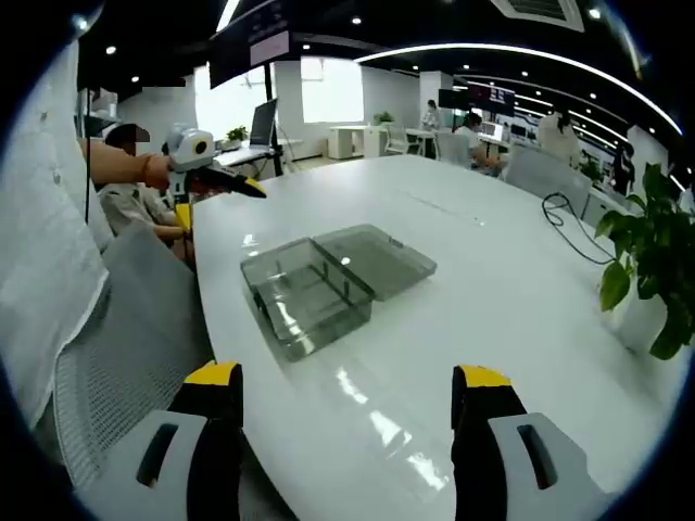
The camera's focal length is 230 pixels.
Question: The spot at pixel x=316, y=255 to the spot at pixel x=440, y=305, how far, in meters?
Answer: 0.192

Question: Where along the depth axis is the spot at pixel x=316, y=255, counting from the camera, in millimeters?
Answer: 342

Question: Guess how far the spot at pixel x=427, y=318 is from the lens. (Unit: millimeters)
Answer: 271

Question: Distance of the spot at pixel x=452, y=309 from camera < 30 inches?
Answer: Yes.

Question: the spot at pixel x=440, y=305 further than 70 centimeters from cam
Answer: No.

